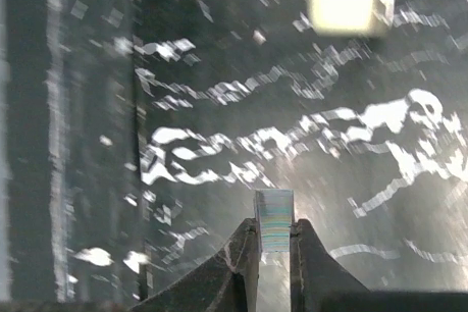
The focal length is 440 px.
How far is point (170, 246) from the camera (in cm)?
32.6
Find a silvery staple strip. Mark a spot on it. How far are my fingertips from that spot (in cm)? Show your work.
Where the fingertips would meet: pixel (274, 229), depth ~ 14.9 cm
Silvery staple strip: pixel (274, 205), depth ~ 14.6 cm
Forward = object depth - fingertip depth = 14.6 - 14.9 = -0.3 cm
Right of the fingertips ~ 0.0 cm
Down from the fingertips ~ -0.8 cm
Distance = sqrt(forward**2 + right**2 + down**2) = sqrt((-0.3)**2 + 0.0**2 + (-0.8)**2) = 0.9 cm
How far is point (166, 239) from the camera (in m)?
0.327
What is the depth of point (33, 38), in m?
0.357
